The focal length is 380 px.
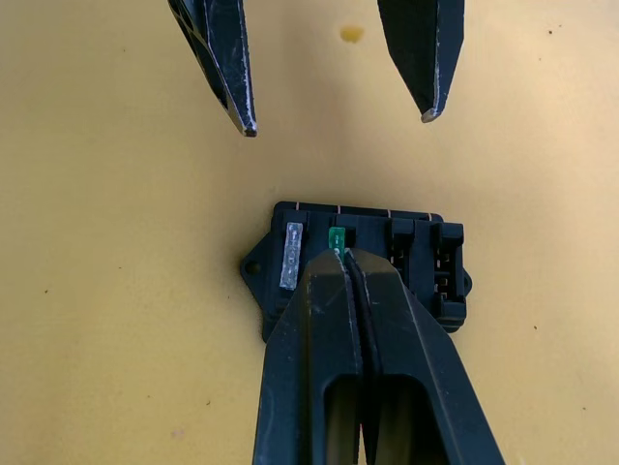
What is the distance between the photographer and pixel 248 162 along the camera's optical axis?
0.436 ft

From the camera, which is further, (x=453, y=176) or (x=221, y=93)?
(x=453, y=176)

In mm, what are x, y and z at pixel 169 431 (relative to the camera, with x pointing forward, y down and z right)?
(110, 59, -41)

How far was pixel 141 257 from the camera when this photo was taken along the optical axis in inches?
4.85

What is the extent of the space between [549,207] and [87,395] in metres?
0.180

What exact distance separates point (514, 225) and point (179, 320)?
0.419 ft

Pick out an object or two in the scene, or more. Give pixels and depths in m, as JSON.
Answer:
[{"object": "green fuse", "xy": [337, 239], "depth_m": 0.121}, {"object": "grey fuse", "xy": [291, 257], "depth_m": 0.122}]

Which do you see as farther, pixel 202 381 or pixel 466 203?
pixel 466 203

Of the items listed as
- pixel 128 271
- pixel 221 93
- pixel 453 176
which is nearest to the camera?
pixel 221 93

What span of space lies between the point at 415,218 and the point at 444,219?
0.012 m

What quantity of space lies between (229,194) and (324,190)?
3.4 cm

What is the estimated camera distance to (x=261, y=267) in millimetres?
124

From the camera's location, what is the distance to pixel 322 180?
0.453 feet

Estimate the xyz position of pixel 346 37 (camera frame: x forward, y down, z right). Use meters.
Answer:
(0.165, -0.085, 0.017)

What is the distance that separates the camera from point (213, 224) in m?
0.127

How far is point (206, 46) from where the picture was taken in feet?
0.291

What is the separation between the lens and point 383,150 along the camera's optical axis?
14.8cm

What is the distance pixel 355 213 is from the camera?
13.7 centimetres
